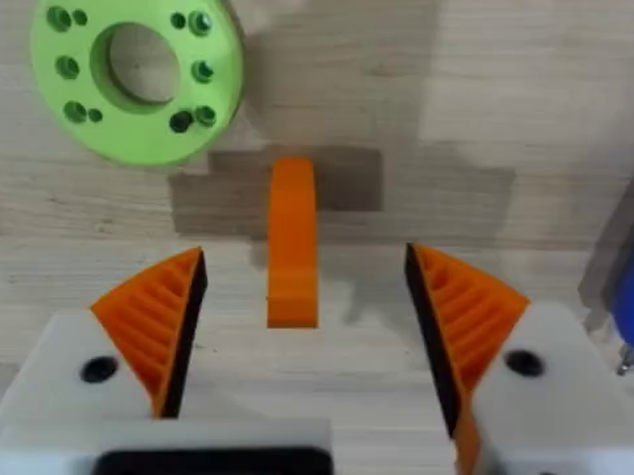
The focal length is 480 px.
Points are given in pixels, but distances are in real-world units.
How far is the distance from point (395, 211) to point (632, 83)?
127 millimetres

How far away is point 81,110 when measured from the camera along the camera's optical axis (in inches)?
8.49

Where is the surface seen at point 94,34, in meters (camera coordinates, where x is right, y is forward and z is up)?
(-0.092, 0.194, 0.084)

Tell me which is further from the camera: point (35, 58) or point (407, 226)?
point (407, 226)

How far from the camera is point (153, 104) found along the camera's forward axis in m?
0.224

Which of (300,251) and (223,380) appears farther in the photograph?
(223,380)

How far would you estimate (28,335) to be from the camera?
29.1 cm

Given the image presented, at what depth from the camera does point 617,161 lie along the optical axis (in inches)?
10.02

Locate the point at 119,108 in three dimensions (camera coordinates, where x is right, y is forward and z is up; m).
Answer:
(-0.088, 0.210, 0.057)

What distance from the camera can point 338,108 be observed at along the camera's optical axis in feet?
0.771

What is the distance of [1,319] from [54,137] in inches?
4.96

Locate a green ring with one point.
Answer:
[136, 77]

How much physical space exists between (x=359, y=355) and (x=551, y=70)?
7.54 inches

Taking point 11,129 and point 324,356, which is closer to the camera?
point 11,129

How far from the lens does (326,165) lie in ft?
0.814

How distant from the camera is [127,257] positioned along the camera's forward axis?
0.880 feet

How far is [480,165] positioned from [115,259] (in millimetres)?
204

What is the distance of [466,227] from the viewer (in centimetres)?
26.9
